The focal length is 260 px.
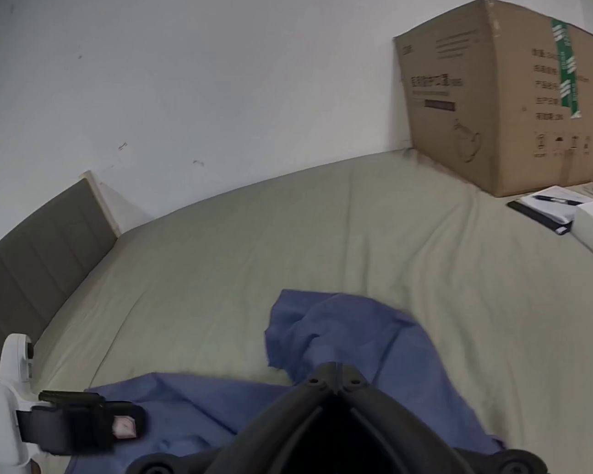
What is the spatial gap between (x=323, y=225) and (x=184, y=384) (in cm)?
43.2

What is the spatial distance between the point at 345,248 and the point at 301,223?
175 millimetres

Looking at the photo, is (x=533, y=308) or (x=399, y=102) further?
(x=399, y=102)

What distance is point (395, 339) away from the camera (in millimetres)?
263

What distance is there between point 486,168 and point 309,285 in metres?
0.54

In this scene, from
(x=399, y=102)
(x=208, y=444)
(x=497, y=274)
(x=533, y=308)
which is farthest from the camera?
(x=399, y=102)

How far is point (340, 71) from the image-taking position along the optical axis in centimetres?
90.0

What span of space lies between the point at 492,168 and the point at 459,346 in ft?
1.62

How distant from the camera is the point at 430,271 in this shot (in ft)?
1.22

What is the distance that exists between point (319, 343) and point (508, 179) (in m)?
0.60

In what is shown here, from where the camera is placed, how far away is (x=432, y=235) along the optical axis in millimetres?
446

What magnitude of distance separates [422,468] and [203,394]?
0.972ft

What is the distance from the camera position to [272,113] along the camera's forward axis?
0.98 meters

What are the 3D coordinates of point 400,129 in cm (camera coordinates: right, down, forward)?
(43.5, -47.5, 100.6)

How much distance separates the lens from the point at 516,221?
41.2 cm

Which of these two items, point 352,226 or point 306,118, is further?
point 306,118

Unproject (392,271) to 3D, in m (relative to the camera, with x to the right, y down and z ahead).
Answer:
(0.153, 0.055, 0.396)

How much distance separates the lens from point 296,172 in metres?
1.06

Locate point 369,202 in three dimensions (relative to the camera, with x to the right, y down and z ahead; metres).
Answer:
(0.183, -0.089, 0.637)

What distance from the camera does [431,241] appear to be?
43.1 centimetres

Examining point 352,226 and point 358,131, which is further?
point 358,131

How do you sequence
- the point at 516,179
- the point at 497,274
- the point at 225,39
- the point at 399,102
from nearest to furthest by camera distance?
the point at 497,274 → the point at 516,179 → the point at 225,39 → the point at 399,102

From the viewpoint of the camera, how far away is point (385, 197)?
0.64 metres
